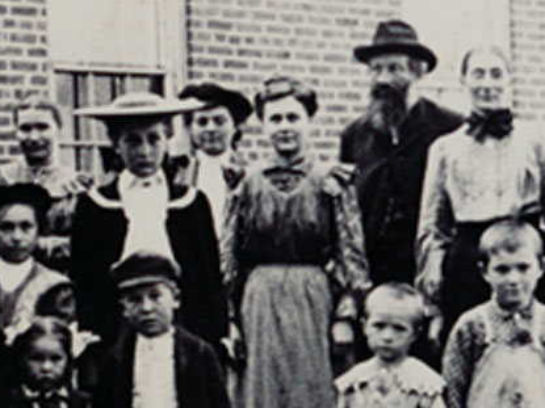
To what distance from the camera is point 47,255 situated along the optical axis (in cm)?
613

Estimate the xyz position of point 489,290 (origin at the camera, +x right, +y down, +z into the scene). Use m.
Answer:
(0.83, 0.33, 6.11)

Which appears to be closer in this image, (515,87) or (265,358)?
(265,358)

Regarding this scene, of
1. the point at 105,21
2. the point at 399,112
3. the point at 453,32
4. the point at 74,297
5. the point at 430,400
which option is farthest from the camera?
the point at 453,32

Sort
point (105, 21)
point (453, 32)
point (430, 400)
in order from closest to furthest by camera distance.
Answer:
point (430, 400)
point (105, 21)
point (453, 32)

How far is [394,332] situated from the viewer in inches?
190

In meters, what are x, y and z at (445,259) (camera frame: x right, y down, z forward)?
(0.68, 0.22, 6.25)

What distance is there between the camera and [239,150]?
9255mm

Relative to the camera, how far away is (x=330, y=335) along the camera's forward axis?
6452 millimetres

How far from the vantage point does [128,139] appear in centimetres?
583

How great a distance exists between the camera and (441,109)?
22.4 feet

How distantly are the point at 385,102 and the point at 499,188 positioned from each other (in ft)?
2.87

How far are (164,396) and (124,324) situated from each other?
279 mm

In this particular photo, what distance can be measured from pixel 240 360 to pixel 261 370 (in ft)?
0.50

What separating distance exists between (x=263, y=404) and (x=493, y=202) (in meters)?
1.24

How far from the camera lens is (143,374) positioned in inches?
196

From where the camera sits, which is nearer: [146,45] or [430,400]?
[430,400]

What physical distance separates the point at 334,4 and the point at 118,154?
3.73m

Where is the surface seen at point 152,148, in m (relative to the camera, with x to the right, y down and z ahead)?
(-0.44, -0.21, 5.84)

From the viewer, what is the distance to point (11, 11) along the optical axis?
8271mm

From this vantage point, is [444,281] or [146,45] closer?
[444,281]

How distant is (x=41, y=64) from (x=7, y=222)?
3183 mm

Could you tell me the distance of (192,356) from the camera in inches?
197
